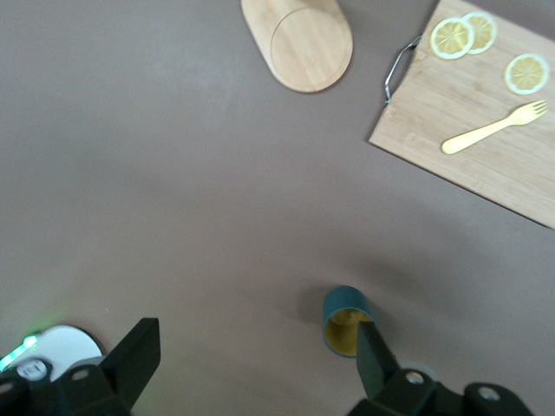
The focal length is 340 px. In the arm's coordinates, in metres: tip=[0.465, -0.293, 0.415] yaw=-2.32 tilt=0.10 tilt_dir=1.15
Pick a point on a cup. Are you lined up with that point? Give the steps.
Cup: at (345, 303)
Spot straight below the gripper: (298, 217)
Error right in the picture ≈ 0.077 m
Error up in the picture ≈ -0.128 m
Picture right, in the arm's axes = (cos(yaw), sin(yaw)) = (cos(-2.32), sin(-2.32)) = (-0.681, -0.732)
Picture up, in the arm's axes = (-sin(yaw), cos(yaw)) = (0.732, -0.681)
Move = error right * picture right + error up * picture up = 0.077 * (-0.681, -0.732) + (-0.128) * (0.732, -0.681) = (-0.146, 0.031) m
New position = tip + move = (0.465, -0.293) + (-0.146, 0.031) = (0.319, -0.262) m
Distance to move = sqrt((-0.146)^2 + 0.031^2) = 0.149 m
Lined up (within 0.02 m)? 0.149 >= 0.02, so no
